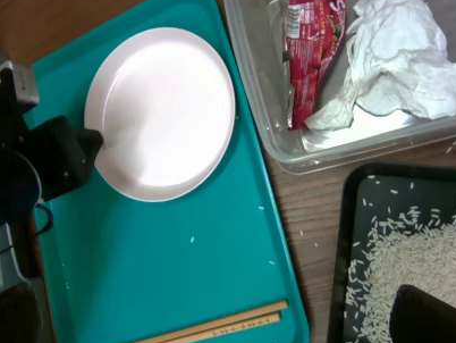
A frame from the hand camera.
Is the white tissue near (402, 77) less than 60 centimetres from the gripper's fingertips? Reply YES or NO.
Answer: YES
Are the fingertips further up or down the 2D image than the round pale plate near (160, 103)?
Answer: down
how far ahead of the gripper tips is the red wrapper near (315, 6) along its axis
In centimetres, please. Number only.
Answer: 29.0
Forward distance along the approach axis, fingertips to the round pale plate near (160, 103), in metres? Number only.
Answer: 0.333
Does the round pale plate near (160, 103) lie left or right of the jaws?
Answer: left
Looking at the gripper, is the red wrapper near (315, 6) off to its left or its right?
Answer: right
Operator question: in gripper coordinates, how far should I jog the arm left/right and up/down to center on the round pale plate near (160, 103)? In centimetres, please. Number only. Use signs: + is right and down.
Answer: (-6.2, 3.4)
